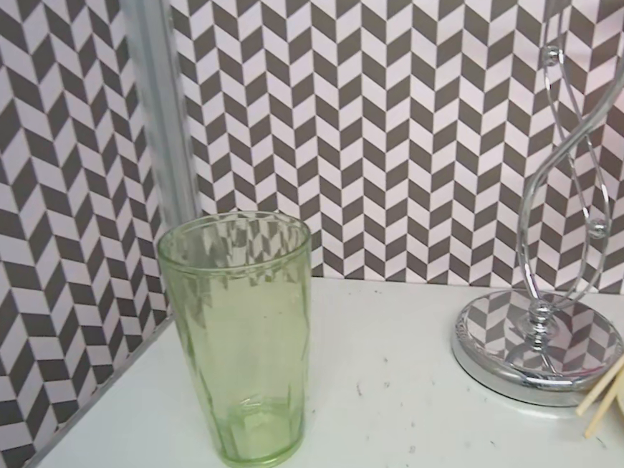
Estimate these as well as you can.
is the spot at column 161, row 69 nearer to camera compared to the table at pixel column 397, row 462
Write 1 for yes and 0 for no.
0
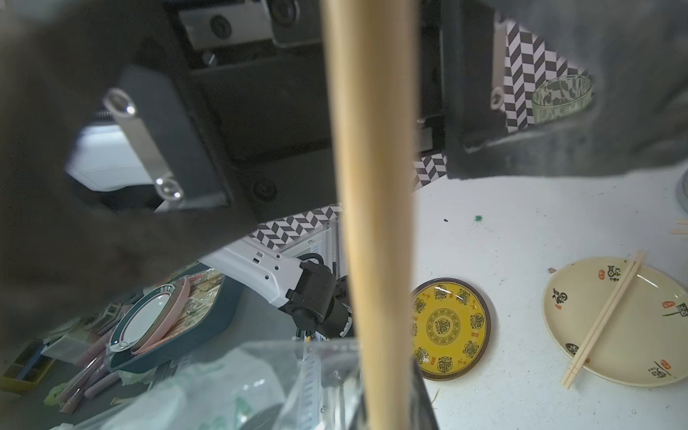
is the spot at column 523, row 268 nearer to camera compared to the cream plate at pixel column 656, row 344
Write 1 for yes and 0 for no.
0
